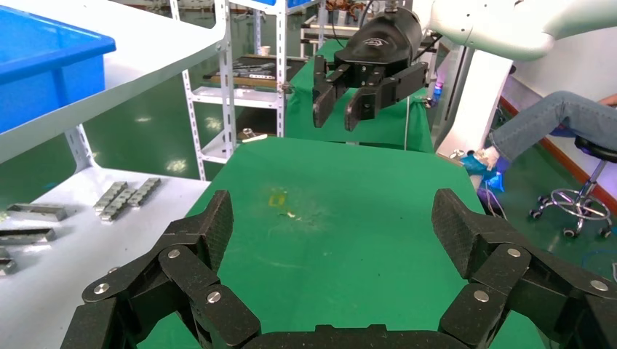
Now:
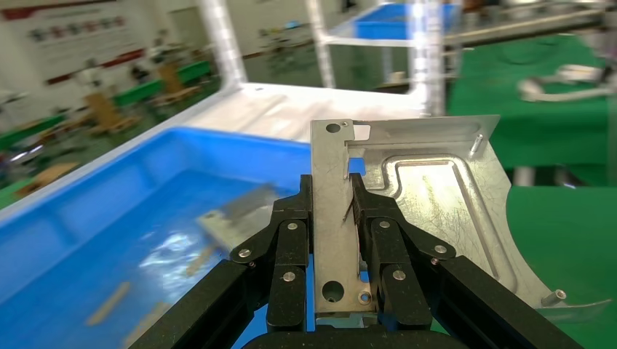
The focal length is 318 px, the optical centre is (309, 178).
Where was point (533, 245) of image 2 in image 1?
[299, 178]
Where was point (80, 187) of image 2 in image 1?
out of view
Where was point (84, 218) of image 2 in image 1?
out of view
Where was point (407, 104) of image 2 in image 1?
[204, 35]
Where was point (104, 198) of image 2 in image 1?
out of view
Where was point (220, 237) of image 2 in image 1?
out of view
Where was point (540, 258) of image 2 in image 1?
[299, 187]
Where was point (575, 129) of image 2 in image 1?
[381, 111]
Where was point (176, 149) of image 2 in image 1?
out of view
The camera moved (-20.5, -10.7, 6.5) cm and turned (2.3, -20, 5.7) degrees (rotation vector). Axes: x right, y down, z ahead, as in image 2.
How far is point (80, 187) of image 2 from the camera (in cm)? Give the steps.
In image 1: out of view, so can't triangulate
Depth ~ 38.2 cm
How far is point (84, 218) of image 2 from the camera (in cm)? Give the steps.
In image 1: out of view, so can't triangulate
Depth ~ 39.1 cm
